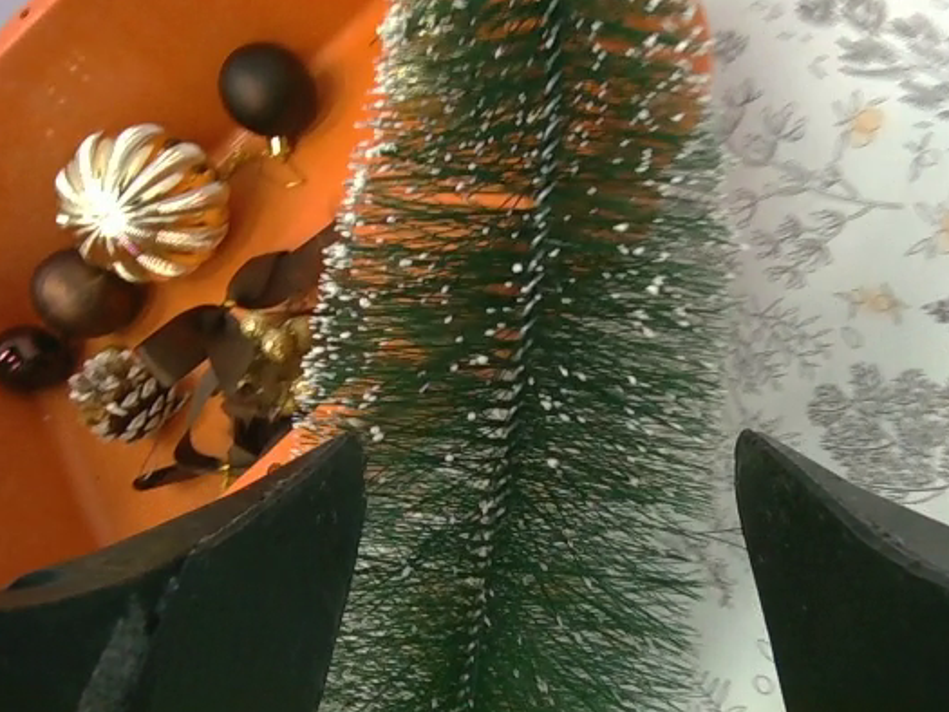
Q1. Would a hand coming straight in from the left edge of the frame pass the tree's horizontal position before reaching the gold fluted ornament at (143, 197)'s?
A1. no

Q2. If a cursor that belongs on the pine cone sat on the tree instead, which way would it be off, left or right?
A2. right

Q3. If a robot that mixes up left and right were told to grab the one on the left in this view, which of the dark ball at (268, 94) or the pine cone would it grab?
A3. the dark ball

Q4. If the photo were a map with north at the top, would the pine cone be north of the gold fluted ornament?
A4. no

